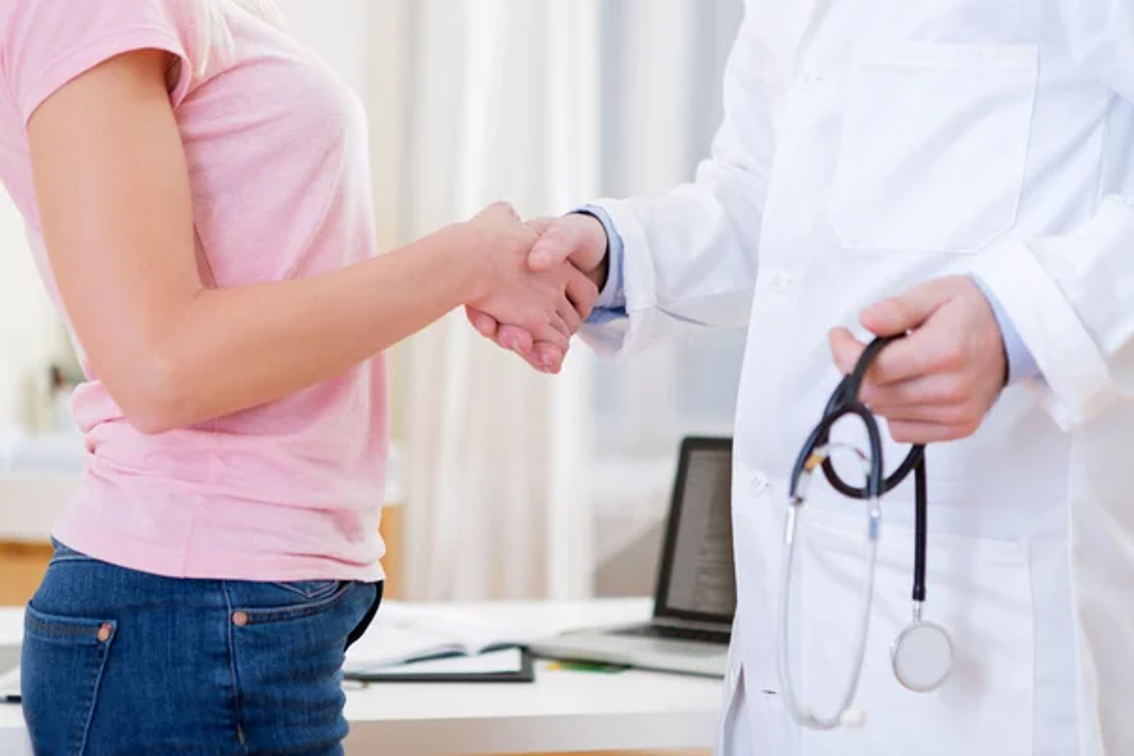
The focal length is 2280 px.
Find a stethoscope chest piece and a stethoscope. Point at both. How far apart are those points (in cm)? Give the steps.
Stethoscope chest piece: at (923, 656), depth ≈ 161.0 cm
Stethoscope: at (919, 635), depth ≈ 160.5 cm
Difference in the image plane ≈ 1.6 cm
Depth difference = 161.0 − 160.5 = 0.5 cm
Straight-line distance = √(difference in the image plane² + depth difference²) = √(1.6² + 0.5²) = 1.7 cm
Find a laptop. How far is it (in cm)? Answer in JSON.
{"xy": [679, 581], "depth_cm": 220.4}
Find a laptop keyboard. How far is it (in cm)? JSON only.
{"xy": [677, 634], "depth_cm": 217.3}
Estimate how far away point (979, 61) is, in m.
1.678
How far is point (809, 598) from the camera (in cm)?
172.0
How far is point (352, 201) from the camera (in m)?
1.739
